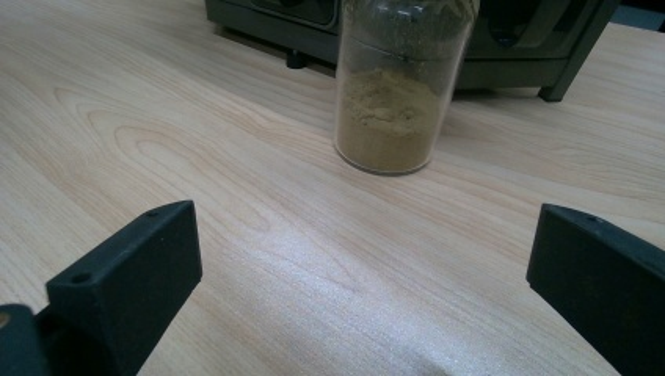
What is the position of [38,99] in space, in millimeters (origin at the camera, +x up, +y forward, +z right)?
(49, 185, -161)

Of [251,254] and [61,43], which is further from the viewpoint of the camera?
[61,43]

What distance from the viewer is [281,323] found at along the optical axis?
0.104m

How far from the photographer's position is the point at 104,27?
26.6 centimetres

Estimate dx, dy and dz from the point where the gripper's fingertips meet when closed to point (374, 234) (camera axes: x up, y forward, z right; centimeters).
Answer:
(-0.9, 1.9, 0.7)

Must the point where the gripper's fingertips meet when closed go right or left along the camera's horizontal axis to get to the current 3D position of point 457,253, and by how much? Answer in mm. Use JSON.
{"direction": "right", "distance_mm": 38}

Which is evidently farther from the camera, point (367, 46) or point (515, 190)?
point (515, 190)

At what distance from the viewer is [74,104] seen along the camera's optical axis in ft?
0.603

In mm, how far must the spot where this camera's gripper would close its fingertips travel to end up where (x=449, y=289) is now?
41

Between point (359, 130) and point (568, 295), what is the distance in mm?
97

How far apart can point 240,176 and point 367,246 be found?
0.064m

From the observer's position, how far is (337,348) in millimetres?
99

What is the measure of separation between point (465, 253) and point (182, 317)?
100 mm

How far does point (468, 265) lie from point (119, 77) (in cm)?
22.2

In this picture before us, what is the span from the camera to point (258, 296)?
0.359 ft

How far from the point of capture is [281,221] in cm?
13.3

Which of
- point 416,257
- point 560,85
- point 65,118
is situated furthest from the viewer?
point 560,85

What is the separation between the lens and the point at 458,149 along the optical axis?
17.6cm

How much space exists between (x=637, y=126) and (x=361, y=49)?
0.191 metres

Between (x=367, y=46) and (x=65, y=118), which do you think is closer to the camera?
(x=367, y=46)

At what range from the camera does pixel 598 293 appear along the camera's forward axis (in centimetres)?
6.8

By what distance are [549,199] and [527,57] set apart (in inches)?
3.49

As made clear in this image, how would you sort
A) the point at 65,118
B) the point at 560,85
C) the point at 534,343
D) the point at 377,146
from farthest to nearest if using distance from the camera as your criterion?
the point at 560,85 > the point at 65,118 > the point at 377,146 > the point at 534,343

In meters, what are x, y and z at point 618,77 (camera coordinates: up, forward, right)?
(0.085, 0.256, 0.218)

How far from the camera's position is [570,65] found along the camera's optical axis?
20.0 cm

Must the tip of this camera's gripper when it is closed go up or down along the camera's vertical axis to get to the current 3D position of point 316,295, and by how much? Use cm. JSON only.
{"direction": "down", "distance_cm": 2.7}

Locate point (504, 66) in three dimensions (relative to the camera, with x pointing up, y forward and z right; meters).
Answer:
(0.070, 0.192, 0.098)
